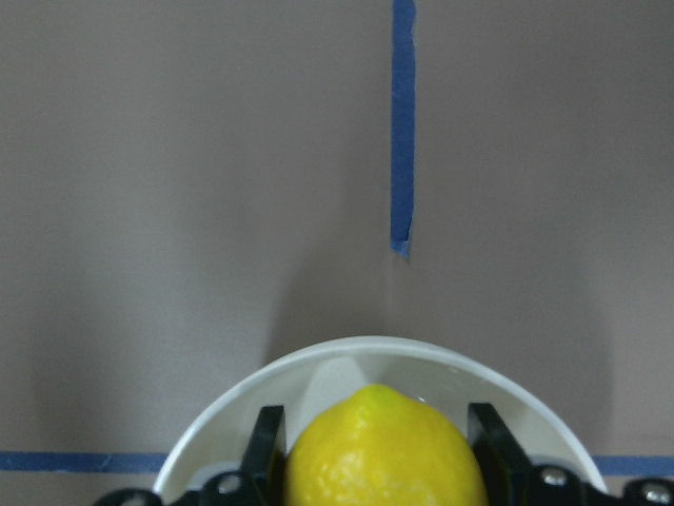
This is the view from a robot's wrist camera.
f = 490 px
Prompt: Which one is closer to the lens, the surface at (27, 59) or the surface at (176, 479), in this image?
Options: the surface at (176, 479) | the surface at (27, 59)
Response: the surface at (176, 479)

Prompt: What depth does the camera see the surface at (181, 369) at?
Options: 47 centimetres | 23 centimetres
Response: 23 centimetres

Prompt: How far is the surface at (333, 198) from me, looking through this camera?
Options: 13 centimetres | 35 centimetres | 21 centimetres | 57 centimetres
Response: 21 centimetres

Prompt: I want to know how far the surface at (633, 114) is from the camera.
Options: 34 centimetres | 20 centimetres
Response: 20 centimetres

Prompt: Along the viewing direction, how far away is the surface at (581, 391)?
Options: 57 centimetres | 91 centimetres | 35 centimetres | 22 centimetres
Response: 22 centimetres

